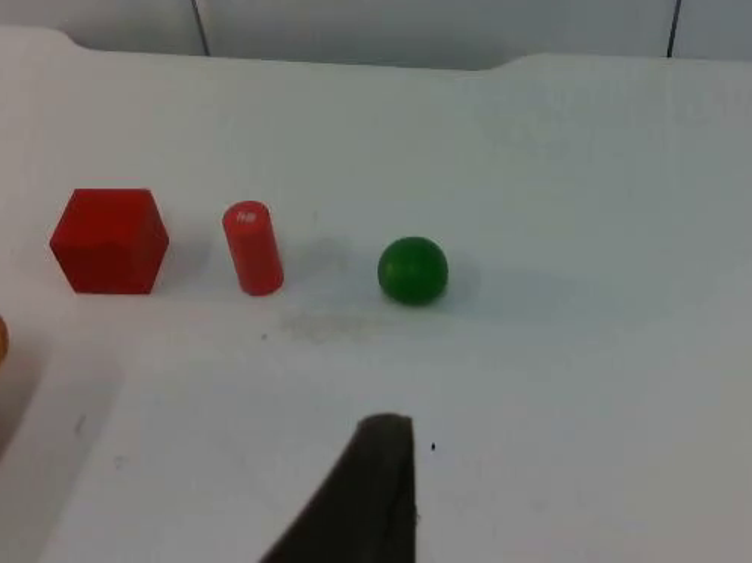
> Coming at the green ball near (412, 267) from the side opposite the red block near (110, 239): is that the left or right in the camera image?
right
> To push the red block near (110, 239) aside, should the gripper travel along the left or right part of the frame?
left
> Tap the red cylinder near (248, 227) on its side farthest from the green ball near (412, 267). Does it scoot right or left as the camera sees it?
right
